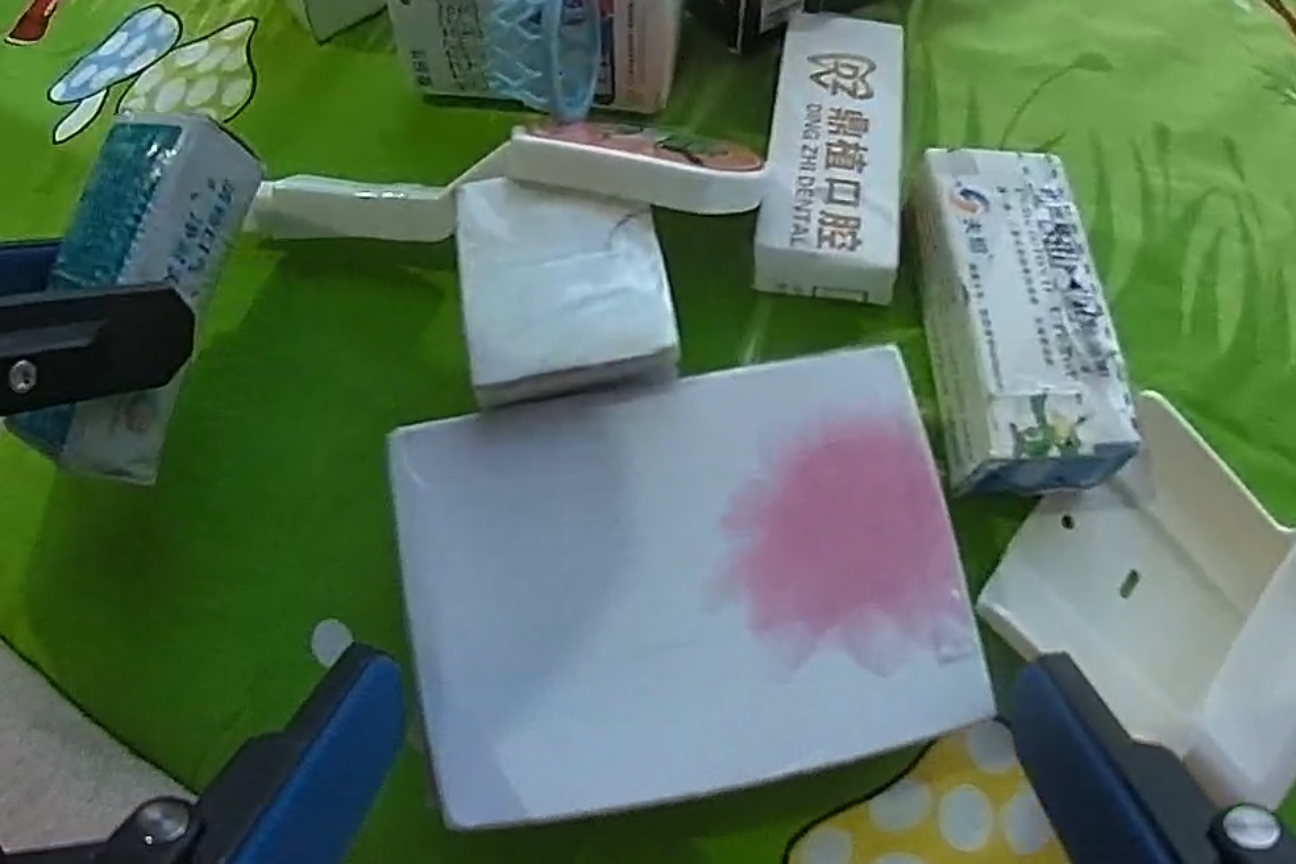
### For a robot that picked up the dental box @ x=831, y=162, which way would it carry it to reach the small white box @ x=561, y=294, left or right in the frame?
left

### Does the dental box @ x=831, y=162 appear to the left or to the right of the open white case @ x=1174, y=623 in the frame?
left

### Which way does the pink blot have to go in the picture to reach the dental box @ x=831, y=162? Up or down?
up

